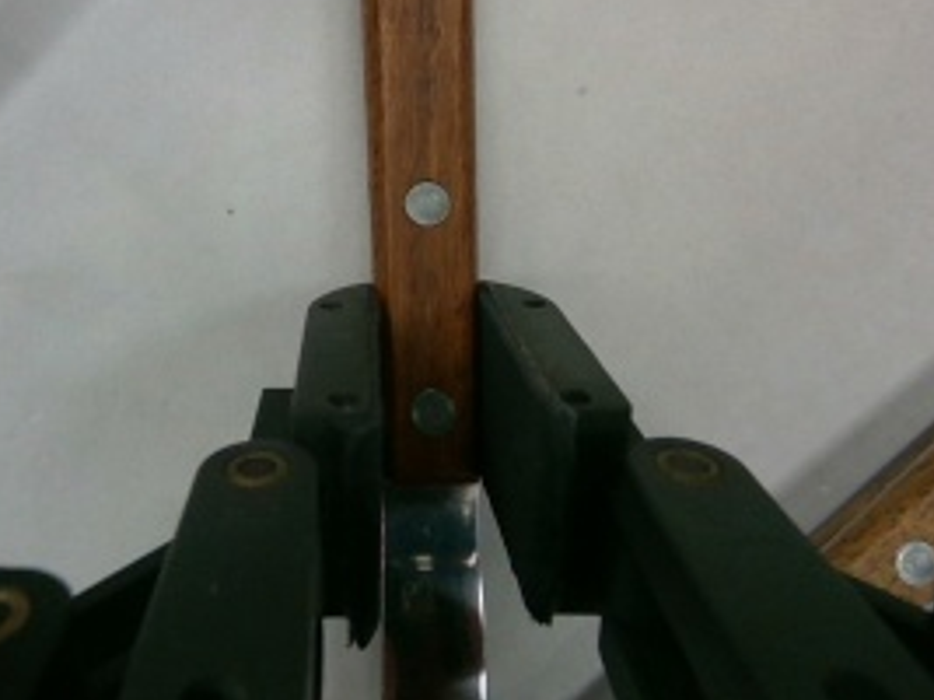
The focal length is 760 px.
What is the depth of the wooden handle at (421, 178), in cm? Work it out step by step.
True span ~ 1.2 cm
Edges: (372, 179), (474, 177)
Apparent span = sqrt((474 - 372)**2 + (179 - 177)**2) = 102 px
Depth = focal length * true span / apparent span = 760 * 1.2 / 102 = 8.9 cm
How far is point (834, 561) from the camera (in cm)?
9.6
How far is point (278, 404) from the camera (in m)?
0.09
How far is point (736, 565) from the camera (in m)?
0.05
